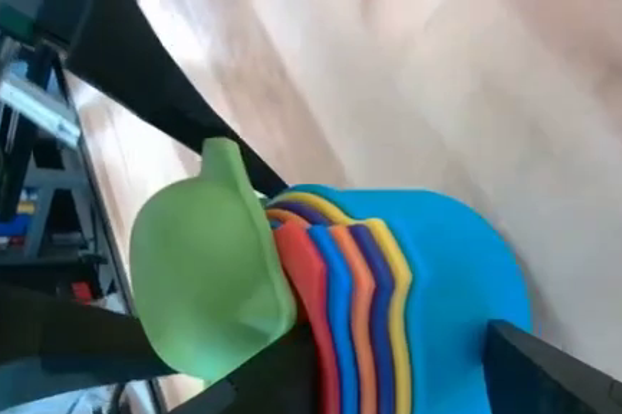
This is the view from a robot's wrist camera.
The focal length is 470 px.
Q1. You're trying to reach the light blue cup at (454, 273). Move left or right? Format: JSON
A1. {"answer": "right"}

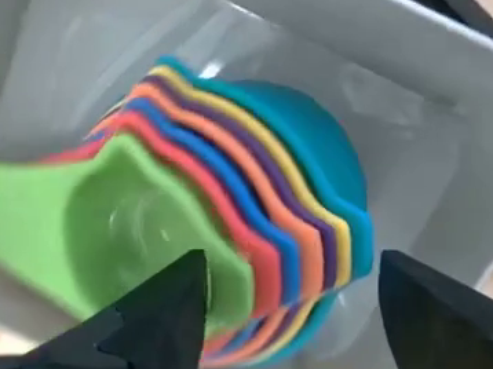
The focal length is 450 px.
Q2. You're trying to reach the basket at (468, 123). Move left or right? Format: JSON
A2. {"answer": "right"}

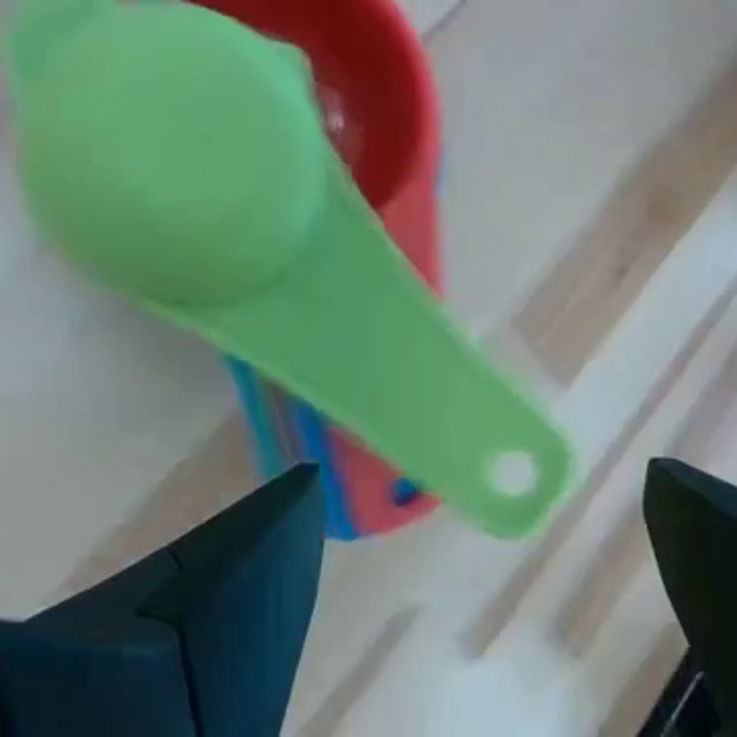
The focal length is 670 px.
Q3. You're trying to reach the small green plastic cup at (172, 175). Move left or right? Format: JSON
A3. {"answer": "left"}

